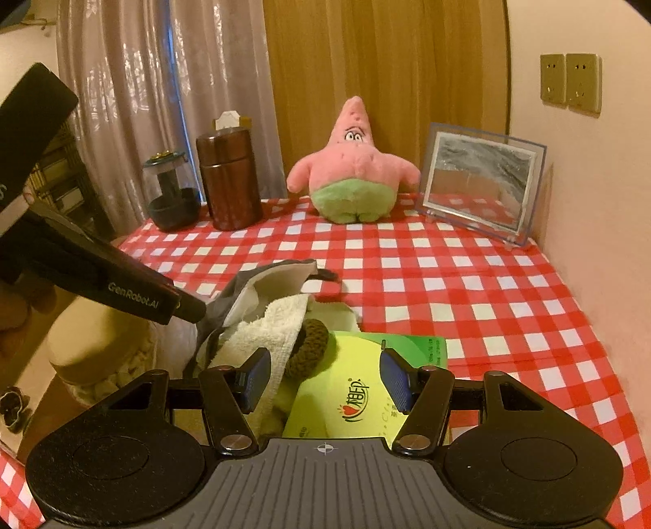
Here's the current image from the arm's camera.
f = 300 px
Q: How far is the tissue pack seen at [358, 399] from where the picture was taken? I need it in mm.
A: Approximately 171 millimetres
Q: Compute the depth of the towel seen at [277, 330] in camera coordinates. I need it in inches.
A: Approximately 8.4 inches
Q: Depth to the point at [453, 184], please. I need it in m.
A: Approximately 0.484 metres
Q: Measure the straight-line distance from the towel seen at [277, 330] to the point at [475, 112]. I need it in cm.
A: Approximately 59.9 centimetres
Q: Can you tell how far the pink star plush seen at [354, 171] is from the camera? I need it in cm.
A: Approximately 48.0 centimetres
